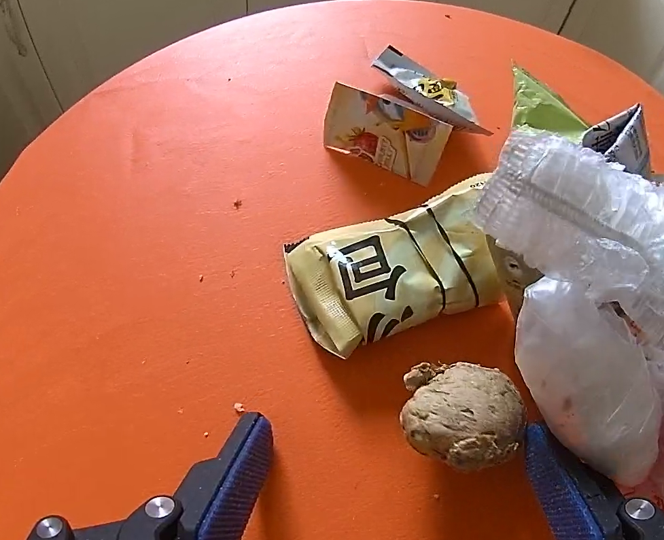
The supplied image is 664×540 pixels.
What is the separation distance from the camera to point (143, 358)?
0.144 m

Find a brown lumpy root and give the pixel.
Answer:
[461, 414]

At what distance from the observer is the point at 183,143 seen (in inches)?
7.63

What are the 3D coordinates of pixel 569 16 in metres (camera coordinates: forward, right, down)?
(0.840, 0.579, -0.691)

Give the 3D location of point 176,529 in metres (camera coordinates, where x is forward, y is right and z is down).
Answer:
(0.069, -0.033, 0.050)

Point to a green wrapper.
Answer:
(538, 109)

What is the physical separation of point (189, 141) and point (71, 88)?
29.43 inches

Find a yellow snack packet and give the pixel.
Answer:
[395, 277]

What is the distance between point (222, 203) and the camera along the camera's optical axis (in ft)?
0.579

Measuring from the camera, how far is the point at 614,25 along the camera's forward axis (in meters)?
0.718

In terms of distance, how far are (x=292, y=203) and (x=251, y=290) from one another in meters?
0.042

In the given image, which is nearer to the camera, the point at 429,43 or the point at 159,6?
the point at 429,43

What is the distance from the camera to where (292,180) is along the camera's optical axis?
18.1 cm

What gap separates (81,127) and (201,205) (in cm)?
10.9

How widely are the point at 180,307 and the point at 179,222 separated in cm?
4.0

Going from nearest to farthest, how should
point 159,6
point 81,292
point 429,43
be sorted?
1. point 81,292
2. point 429,43
3. point 159,6

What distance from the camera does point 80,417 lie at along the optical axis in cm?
13.1

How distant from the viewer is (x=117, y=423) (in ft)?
0.430

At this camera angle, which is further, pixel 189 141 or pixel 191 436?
pixel 189 141

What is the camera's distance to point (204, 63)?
22.4cm

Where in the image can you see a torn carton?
(387, 136)
